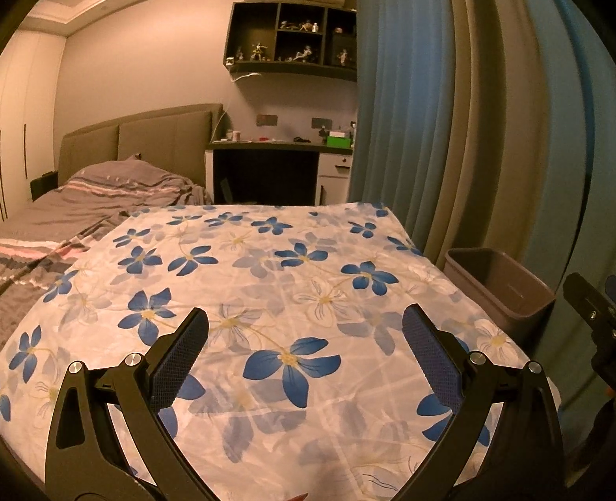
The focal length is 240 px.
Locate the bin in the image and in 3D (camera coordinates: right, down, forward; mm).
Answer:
(501, 283), at (503, 91, 471)

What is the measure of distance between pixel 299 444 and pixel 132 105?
2543mm

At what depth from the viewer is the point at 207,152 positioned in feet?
4.400

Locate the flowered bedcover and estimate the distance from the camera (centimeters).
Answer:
[268,291], 36.7 centimeters

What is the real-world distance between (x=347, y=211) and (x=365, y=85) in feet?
3.178

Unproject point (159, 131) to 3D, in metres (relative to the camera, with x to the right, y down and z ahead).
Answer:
(-1.184, -0.934, 1.471)

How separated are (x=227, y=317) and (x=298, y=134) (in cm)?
193.5

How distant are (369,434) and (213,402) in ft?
0.502

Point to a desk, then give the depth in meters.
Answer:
(268,169), 1.647 meters

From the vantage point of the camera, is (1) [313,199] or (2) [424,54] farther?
(1) [313,199]

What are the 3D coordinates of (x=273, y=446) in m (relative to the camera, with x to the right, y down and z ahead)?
(-0.030, 0.173, 0.158)

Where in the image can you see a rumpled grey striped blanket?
[72, 204]

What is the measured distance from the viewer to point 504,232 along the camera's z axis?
1.530 feet

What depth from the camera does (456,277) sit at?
0.402 meters

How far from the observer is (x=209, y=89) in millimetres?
1579

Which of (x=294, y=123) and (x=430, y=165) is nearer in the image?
(x=430, y=165)

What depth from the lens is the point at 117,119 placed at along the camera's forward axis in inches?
56.49

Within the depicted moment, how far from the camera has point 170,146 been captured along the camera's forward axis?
1.506m

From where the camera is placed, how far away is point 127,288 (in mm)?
316

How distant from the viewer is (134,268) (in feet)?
1.211

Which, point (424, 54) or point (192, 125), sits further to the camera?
point (192, 125)
